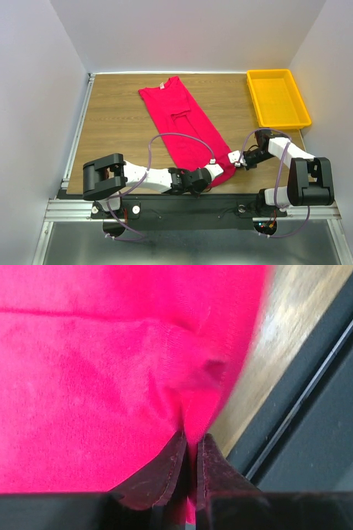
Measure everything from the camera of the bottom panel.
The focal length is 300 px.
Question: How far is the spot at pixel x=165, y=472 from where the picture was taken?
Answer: 94 mm

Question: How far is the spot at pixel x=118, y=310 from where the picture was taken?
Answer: 140 mm

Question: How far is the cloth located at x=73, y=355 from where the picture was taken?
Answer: 144 mm

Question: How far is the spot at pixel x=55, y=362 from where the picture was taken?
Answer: 146 mm

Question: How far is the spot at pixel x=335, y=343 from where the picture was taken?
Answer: 145 mm

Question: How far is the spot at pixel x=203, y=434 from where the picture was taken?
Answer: 137 mm

